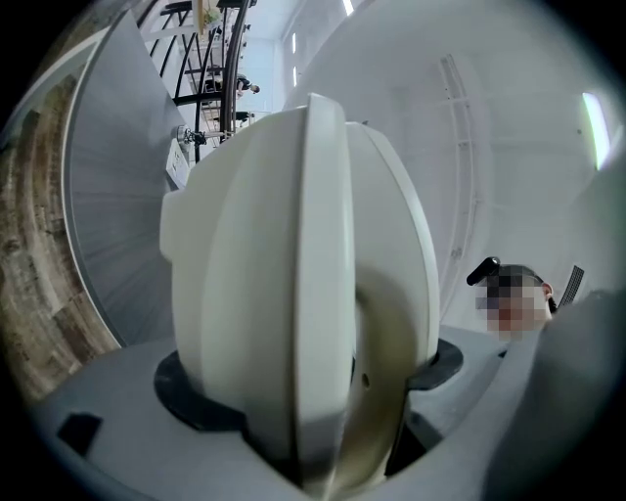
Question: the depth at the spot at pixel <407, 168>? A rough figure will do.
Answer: 2.2 meters

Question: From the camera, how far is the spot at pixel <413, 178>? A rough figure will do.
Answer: 2.1 meters

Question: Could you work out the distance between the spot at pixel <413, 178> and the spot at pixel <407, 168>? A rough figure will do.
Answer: 0.2 meters

